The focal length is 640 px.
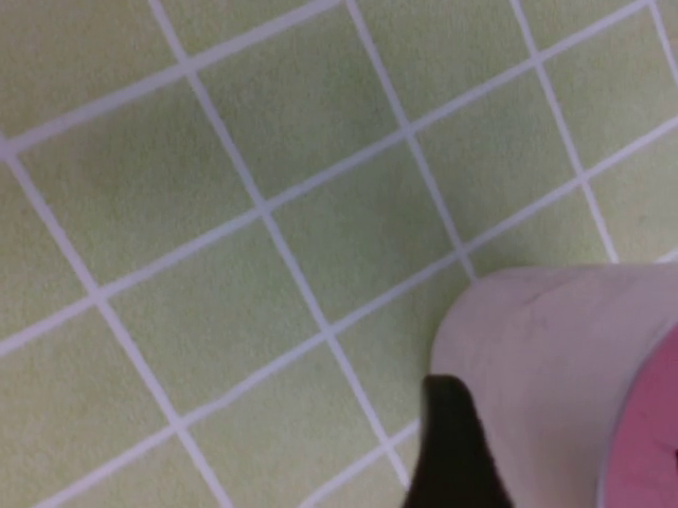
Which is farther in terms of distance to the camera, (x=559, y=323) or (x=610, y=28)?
(x=610, y=28)

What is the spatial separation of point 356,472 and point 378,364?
0.117ft

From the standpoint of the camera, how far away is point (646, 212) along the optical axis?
0.247 m

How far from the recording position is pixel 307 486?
8.05 inches

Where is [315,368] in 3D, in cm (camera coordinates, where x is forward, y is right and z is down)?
(20.4, -0.8, 3.4)

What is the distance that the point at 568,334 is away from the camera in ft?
0.501

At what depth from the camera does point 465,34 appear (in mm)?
221

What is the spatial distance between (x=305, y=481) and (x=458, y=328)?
0.223 ft

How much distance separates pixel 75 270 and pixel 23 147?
0.117 ft

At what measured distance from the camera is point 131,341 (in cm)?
18.6

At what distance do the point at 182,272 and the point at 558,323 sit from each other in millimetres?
105

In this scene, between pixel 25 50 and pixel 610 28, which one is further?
pixel 610 28

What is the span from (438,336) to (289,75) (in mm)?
97

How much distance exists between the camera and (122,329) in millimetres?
185

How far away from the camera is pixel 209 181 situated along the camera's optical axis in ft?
0.631

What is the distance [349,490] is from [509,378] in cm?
7.6

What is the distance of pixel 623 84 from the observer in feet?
0.794

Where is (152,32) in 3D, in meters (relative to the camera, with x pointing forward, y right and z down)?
(0.186, -0.054, -0.066)

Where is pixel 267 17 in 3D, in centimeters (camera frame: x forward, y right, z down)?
(19.8, -2.2, -7.4)

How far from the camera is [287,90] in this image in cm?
20.0
